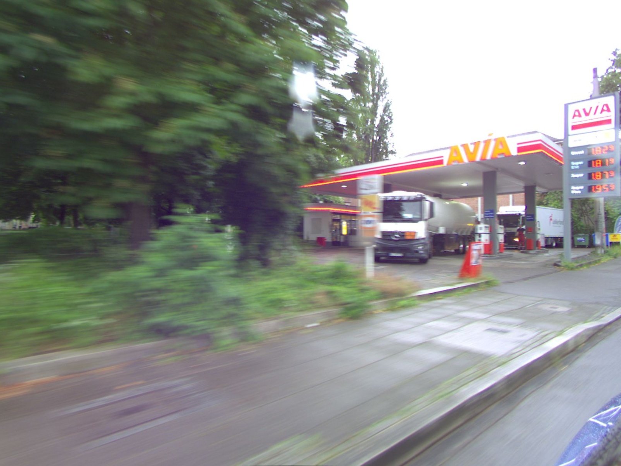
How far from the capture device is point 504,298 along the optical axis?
809 centimetres

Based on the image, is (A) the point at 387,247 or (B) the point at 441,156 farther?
(B) the point at 441,156

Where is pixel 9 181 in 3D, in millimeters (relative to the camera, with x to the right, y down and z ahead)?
(-20555, -3416, 25375)

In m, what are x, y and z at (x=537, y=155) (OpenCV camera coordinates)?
(11.08, -3.63, 19.36)

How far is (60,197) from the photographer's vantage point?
222 inches

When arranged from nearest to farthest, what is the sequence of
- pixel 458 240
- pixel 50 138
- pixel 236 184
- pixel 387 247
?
pixel 50 138, pixel 236 184, pixel 387 247, pixel 458 240

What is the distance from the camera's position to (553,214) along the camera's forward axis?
116 ft

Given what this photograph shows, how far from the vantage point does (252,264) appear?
9.20 m

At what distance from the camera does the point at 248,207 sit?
31.7 feet

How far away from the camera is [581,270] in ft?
48.0

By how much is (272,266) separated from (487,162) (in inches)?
635

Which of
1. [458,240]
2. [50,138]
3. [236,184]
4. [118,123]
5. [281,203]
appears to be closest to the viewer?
[118,123]

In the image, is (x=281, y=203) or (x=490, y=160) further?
(x=490, y=160)

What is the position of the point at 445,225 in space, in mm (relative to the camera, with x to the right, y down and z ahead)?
(7444, -408, 21649)

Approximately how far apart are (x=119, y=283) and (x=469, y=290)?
7608 mm

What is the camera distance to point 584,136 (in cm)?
1653

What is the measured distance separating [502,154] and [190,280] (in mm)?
17916

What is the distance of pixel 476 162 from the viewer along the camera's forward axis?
20.2 metres

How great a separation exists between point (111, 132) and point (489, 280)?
9086 mm

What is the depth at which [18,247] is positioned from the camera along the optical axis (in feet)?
27.3

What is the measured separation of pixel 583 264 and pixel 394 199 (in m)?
7.81

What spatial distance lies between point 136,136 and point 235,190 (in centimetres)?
387

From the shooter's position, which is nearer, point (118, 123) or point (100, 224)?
point (118, 123)
